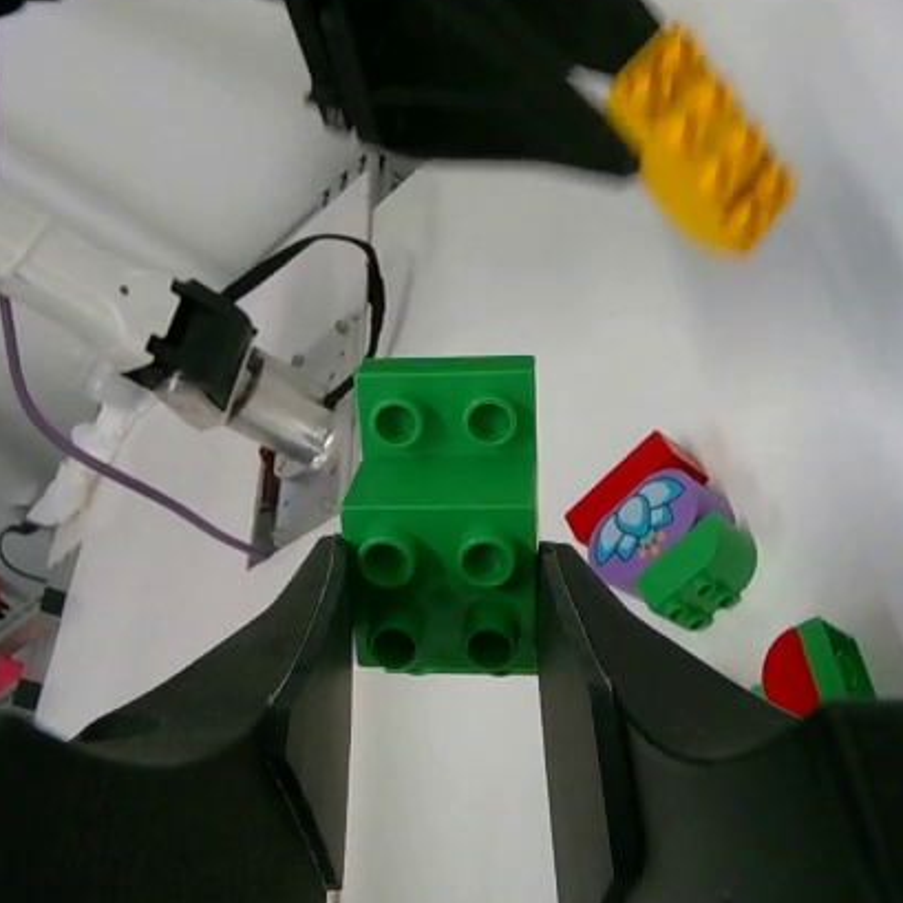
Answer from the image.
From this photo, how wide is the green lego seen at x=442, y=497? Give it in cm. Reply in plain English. Looks like 3.0 cm.
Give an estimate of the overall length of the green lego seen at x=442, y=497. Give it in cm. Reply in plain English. That's around 5.3 cm.
